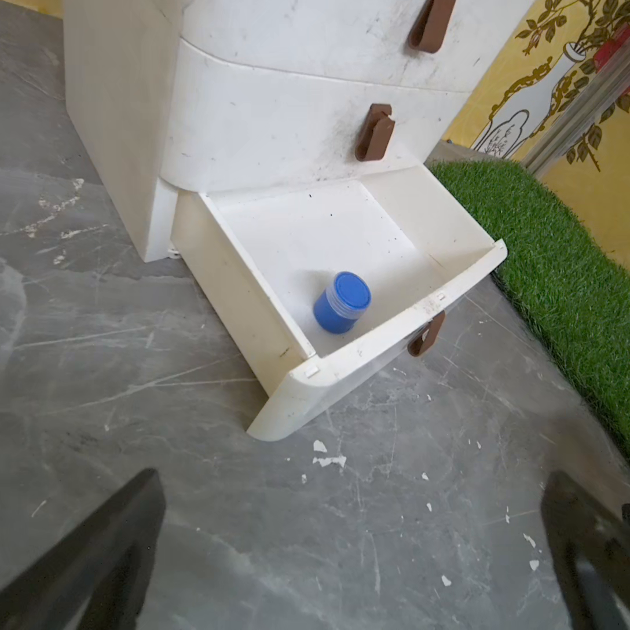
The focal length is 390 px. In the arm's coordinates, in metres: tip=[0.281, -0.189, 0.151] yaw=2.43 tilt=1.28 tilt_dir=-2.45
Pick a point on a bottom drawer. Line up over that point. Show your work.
Bottom drawer: at (318, 382)
Going straight down, the gripper lands at: (208, 580)
Error right in the image ≈ 0.018 m
Error up in the image ≈ 0.065 m
Image right, in the arm's axes = (cos(yaw), sin(yaw)) = (cos(2.43), sin(2.43)) = (-0.757, 0.653)
Image up, in the arm's axes = (-sin(yaw), cos(yaw)) = (-0.653, -0.757)
Move = error right * image right + error up * image up = 0.018 * (-0.757, 0.653) + 0.065 * (-0.653, -0.757) = (-0.056, -0.037) m
Target = tip + move = (0.281, -0.189) + (-0.056, -0.037) = (0.225, -0.226) m
Distance to move = sqrt((-0.056)^2 + (-0.037)^2) = 0.067 m
Already lined up (within 0.02 m)? 0.067 >= 0.02, so no
